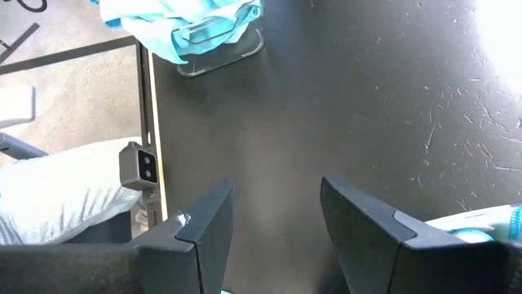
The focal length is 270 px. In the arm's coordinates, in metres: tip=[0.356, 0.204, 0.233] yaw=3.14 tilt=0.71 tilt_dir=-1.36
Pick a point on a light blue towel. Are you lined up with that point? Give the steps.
Light blue towel: at (149, 19)
Spot straight below the gripper: (302, 222)
Offset right in the image ≈ -0.162 m
Offset up in the image ≈ 0.224 m
Image right, in the arm's axes = (cos(yaw), sin(yaw)) = (cos(3.14), sin(3.14)) = (-1.000, 0.002)
Image up, in the arm's axes = (-sin(yaw), cos(yaw)) = (-0.002, -1.000)
Move = offset right × image right + offset up × image up = -0.162 × (-1.000, 0.002) + 0.224 × (-0.002, -1.000) = (0.162, -0.224) m
Goal = tip + move = (0.356, 0.204) + (0.162, -0.224) = (0.518, -0.020) m
Distance to move = √(0.162² + (-0.224)²) = 0.276 m
Lined up (within 0.02 m)? 0.276 ≥ 0.02, so no
